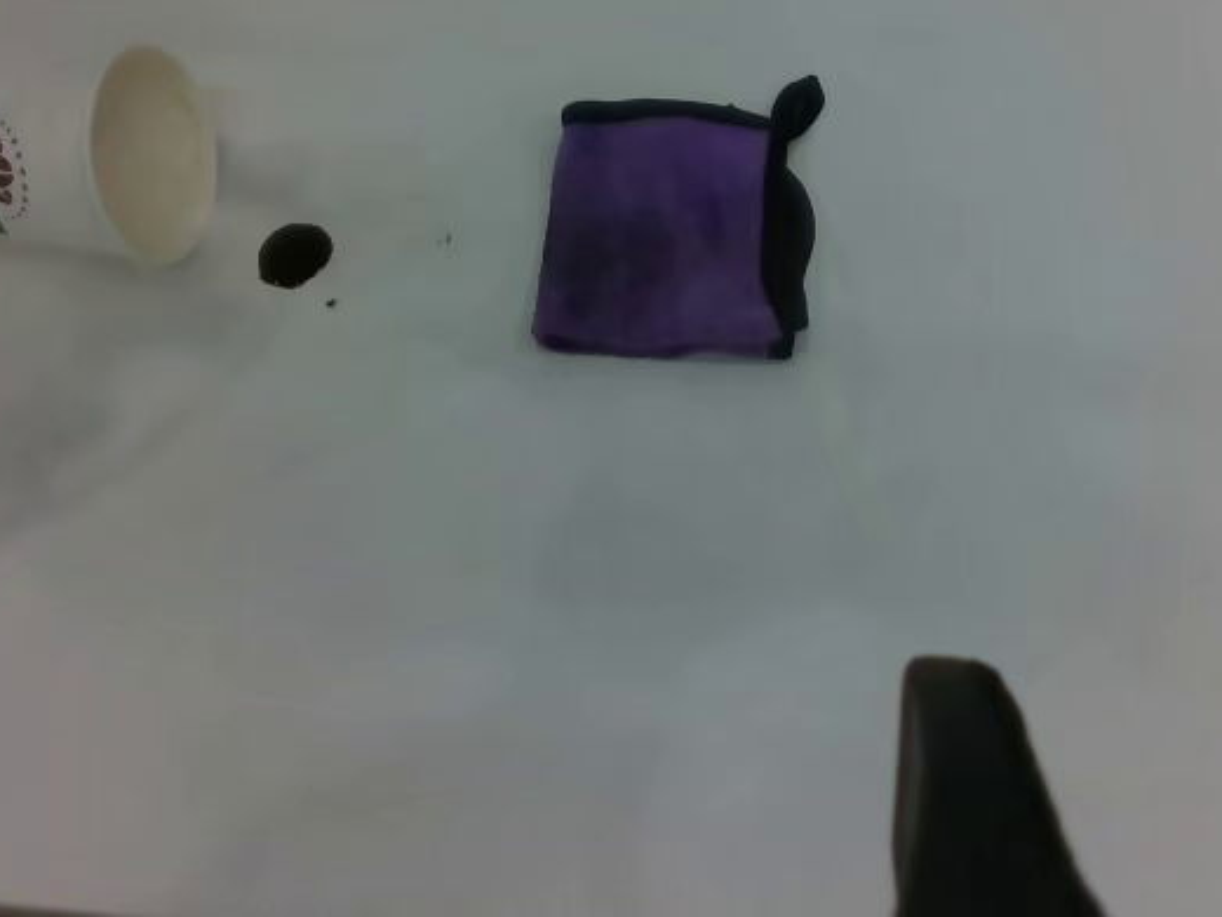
[request] If a grasp were aimed at the exact centre of this view, on which side of the stain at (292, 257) would the gripper close, right or left?
[reply] right
[request] Within the frame, could more equal-width items be lined up side by side to the left of the cup than to its right?
[reply] no
[request] If a text caption were centered exactly between the purple rag and the stain, on which side of the caption would the stain be: right or left?
[reply] left
[request] If claim one is that the purple rag is narrower than the stain and claim two is that the purple rag is wider than the stain, which is mistaken, claim two or claim one?
[reply] claim one
[request] Which way does the purple rag slide in the picture if it's pulled away from the cup, right or left?
[reply] right
